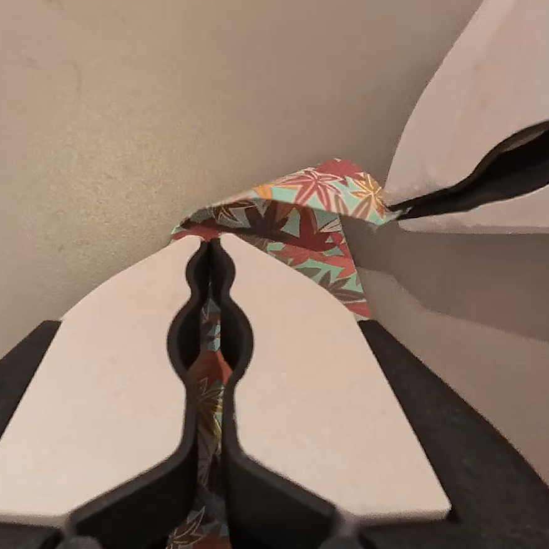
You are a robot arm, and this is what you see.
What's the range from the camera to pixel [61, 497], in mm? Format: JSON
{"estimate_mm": 62}
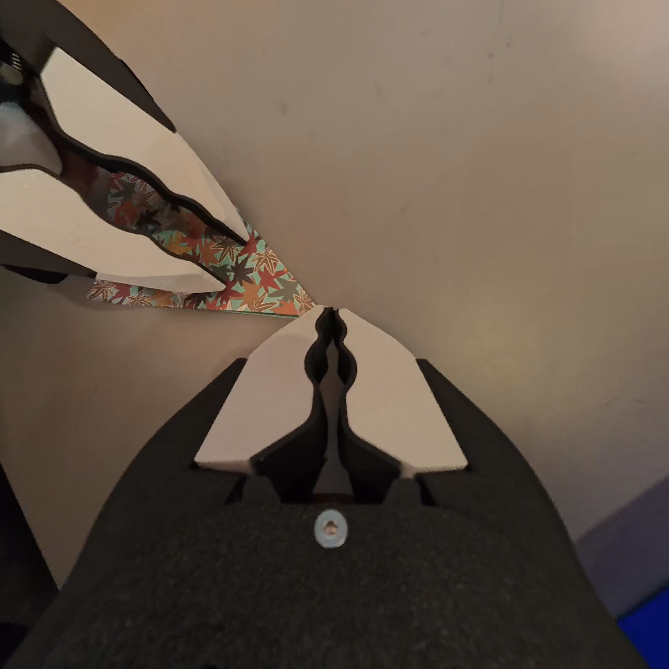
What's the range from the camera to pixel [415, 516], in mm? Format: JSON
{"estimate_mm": 51}
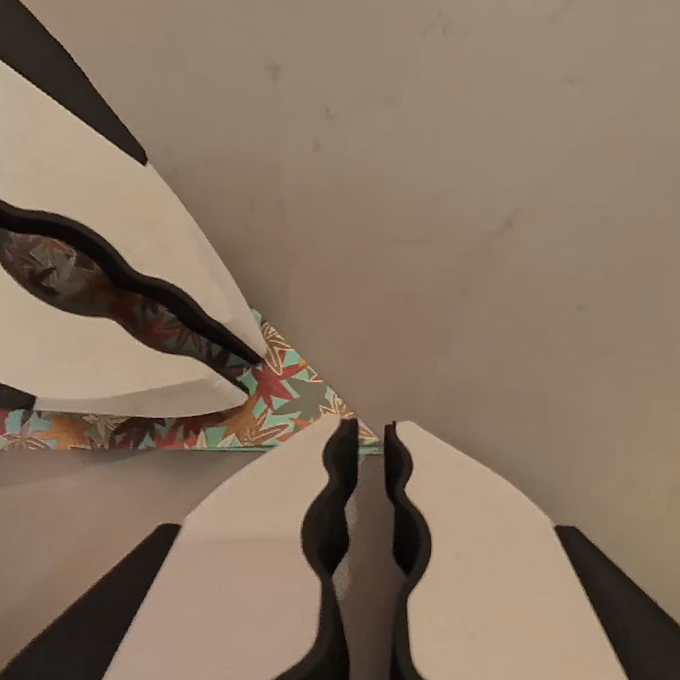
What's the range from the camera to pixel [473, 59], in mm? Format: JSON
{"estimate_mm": 206}
